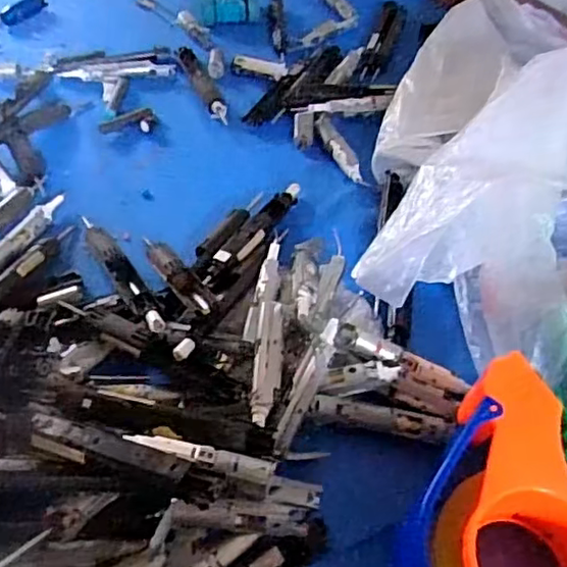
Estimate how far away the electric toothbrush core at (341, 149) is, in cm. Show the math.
Edge pixels: (317, 114), (366, 186)
True size ≈ 8.6 cm
Apparent size = √((366 − 317)² + (186 − 114)²) = 87 px
Focal length ≈ 640 px
Depth = focal length × true size ÷ apparent size = 640 × 8.6 ÷ 87 = 63.3 cm
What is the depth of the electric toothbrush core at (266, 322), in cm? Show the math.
Edge pixels: (273, 240), (263, 427)
True size ≈ 13.4 cm
Apparent size = √((273 − 263)² + (427 − 240)²) = 187 px
Depth = focal length × true size ÷ apparent size = 640 × 13.4 ÷ 187 = 45.9 cm
